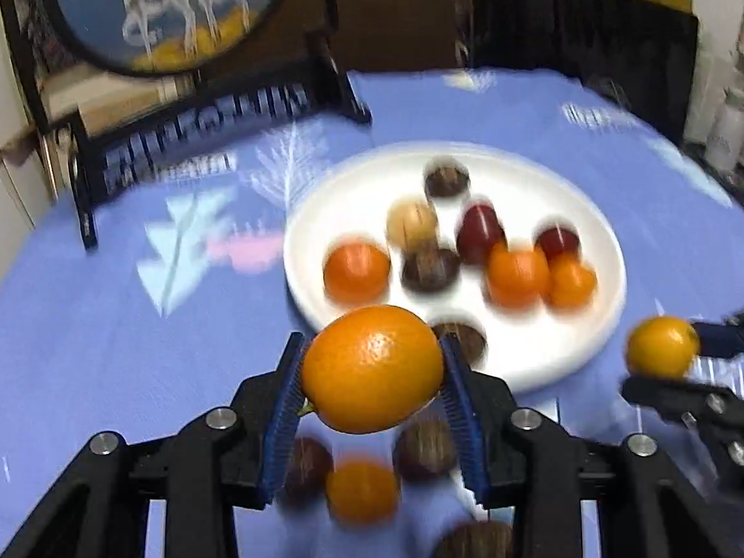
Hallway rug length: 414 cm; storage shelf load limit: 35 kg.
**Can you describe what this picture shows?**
A black gripper holds an orange fruit above a blue patterned tablecloth, with a white plate of assorted fruit-like items behind it and another gripper holding a small orange fruit at the right.

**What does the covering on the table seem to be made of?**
Fabric or cloth

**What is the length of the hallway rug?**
414 cm

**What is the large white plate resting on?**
The white plate is on a table covered with a blue patterned cloth.

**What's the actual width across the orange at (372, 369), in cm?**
3.9 cm

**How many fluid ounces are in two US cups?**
16 fluid ounces

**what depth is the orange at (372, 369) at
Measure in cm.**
9.5 cm

